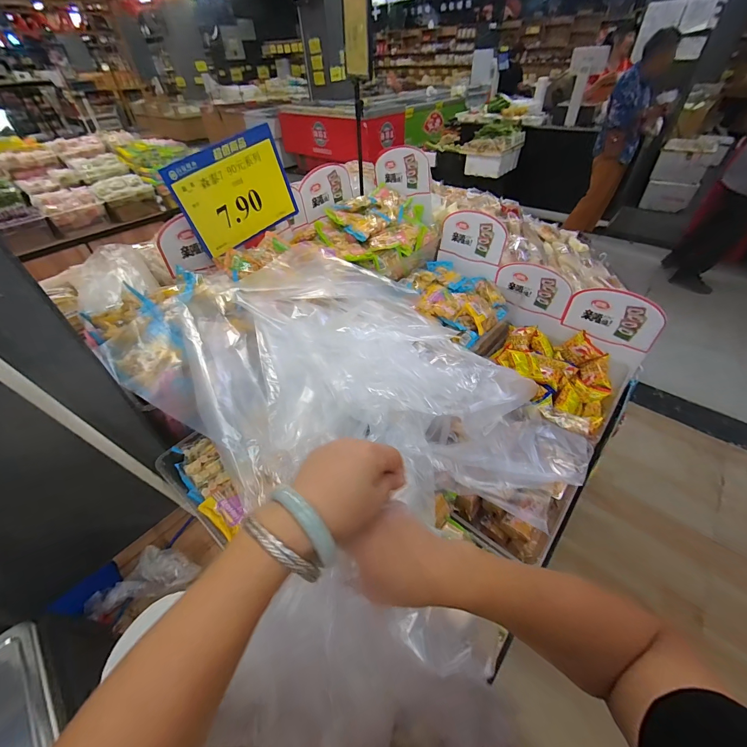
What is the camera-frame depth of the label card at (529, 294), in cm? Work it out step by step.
Edge pixels: (497, 273), (570, 298)
Real size parallel to the image plane ≈ 20.6 cm
Size in pixels = √((570 − 497)² + (298 − 273)²) = 77 px
Focal length ≈ 330 px
Depth = focal length × real size ÷ size in pixels = 330 × 20.6 ÷ 77 = 88.3 cm
